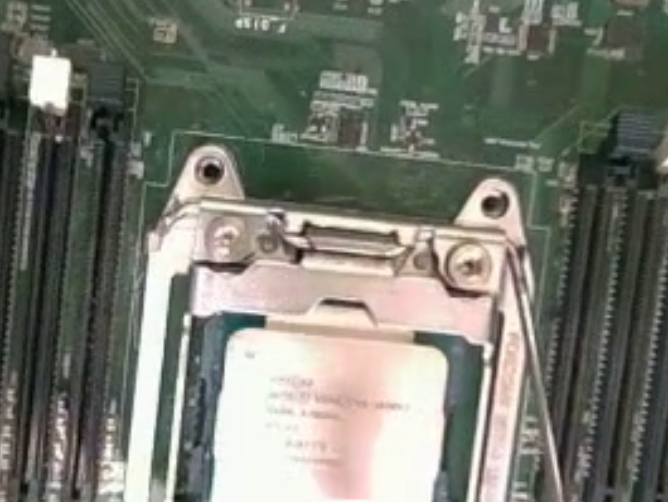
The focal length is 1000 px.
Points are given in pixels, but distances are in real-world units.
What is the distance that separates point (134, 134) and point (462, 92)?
6.4 centimetres

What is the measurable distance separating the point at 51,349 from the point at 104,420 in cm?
1.7

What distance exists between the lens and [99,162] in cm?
18.8

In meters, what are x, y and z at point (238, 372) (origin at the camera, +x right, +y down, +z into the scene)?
(-0.018, 0.023, 0.189)

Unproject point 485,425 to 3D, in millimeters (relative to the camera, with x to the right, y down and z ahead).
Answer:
(29, 34, 199)

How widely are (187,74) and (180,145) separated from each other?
0.01 m

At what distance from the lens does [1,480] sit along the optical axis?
192 millimetres

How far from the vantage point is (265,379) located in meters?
0.19

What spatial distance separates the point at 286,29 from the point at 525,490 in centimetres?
10.2

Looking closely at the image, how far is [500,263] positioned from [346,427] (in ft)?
0.14

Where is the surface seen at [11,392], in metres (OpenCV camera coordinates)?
(-0.063, 0.028, 0.191)

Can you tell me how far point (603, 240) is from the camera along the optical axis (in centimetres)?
19.7

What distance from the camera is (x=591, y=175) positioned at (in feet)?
0.64

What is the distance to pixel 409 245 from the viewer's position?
0.632ft

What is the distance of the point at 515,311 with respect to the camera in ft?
0.65

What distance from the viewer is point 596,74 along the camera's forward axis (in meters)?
0.20

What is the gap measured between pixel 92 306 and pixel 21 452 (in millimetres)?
32

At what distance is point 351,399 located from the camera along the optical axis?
191mm
